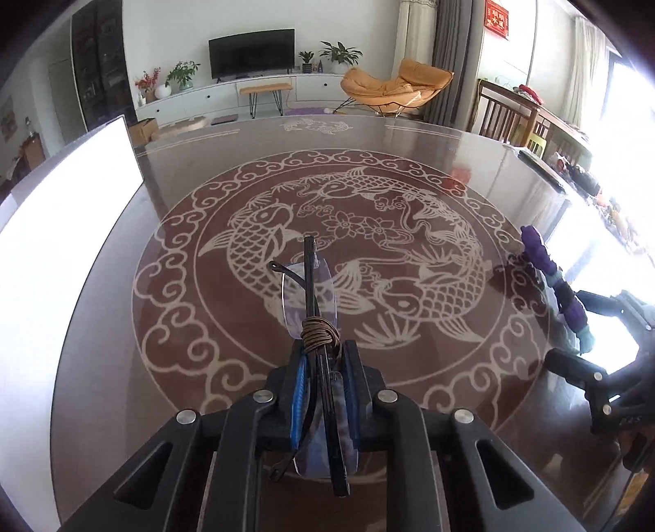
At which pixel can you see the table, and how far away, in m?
(409,172), 0.272 m

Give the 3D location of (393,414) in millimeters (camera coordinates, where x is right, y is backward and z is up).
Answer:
(21, -67, -40)

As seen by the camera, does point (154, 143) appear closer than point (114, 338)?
No

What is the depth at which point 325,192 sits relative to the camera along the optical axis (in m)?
0.231

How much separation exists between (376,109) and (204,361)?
199.7 centimetres

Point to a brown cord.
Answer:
(320, 334)

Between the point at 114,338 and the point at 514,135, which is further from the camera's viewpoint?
the point at 514,135

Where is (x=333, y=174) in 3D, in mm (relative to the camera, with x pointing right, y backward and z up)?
(12, -256, 117)

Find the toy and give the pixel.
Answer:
(549, 270)

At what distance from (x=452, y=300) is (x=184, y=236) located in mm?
215

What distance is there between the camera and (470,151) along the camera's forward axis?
36.7 centimetres

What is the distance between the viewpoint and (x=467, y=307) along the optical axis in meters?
0.155

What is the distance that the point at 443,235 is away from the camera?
20.1 centimetres

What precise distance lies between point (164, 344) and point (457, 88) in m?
2.811

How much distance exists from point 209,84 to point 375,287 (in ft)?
9.930

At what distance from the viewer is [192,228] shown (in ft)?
0.646

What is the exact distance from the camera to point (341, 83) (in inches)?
60.58

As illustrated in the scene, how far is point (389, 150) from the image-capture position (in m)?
0.313

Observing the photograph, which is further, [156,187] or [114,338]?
[156,187]

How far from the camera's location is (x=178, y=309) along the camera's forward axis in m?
0.147
